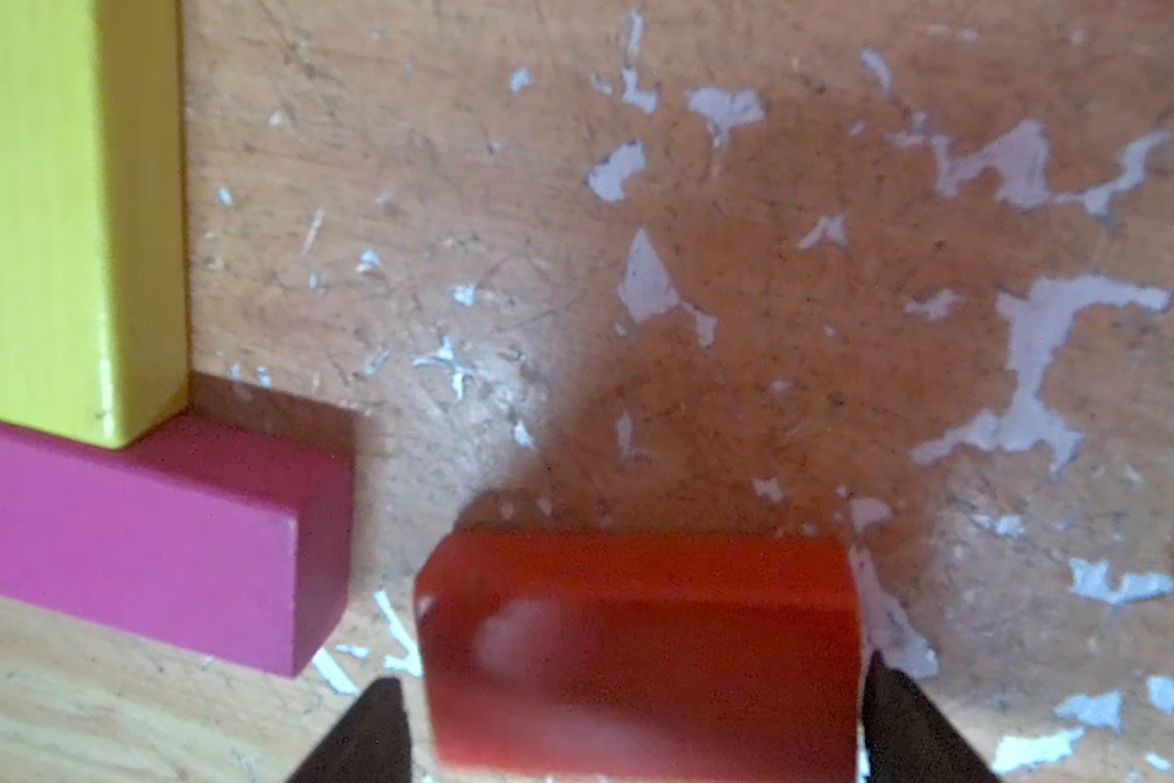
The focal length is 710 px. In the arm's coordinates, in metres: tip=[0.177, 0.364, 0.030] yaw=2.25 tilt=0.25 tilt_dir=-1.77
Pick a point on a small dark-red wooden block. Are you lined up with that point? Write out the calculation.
Small dark-red wooden block: pixel (640, 656)
Spot straight below the gripper: (643, 714)
Error right in the image ≈ -0.001 m
Error up in the image ≈ 0.008 m
Image right, in the arm's axes = (cos(yaw), sin(yaw)) = (cos(2.25), sin(2.25)) = (-0.628, 0.778)
Image up, in the arm's axes = (-sin(yaw), cos(yaw)) = (-0.778, -0.628)
Move = error right * image right + error up * image up = -0.001 * (-0.628, 0.778) + 0.008 * (-0.778, -0.628) = (-0.006, -0.006) m
New position = tip + move = (0.177, 0.364) + (-0.006, -0.006) = (0.171, 0.358) m
Length of the move = sqrt((-0.006)^2 + (-0.006)^2) = 0.008 m
Lined up (within 0.02 m)? 0.008 < 0.02, so yes
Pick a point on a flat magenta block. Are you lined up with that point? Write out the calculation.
Flat magenta block: pixel (122, 538)
Spot straight below the gripper: (643, 714)
Error right in the image ≈ -0.077 m
Error up in the image ≈ 0.017 m
Image right, in the arm's axes = (cos(yaw), sin(yaw)) = (cos(2.25), sin(2.25)) = (-0.628, 0.778)
Image up, in the arm's axes = (-sin(yaw), cos(yaw)) = (-0.778, -0.628)
Move = error right * image right + error up * image up = -0.077 * (-0.628, 0.778) + 0.017 * (-0.778, -0.628) = (0.035, -0.071) m
New position = tip + move = (0.177, 0.364) + (0.035, -0.071) = (0.212, 0.293) m
Length of the move = sqrt(0.035^2 + (-0.071)^2) = 0.079 m
Lined up (within 0.02 m)? 0.079 >= 0.02, so no
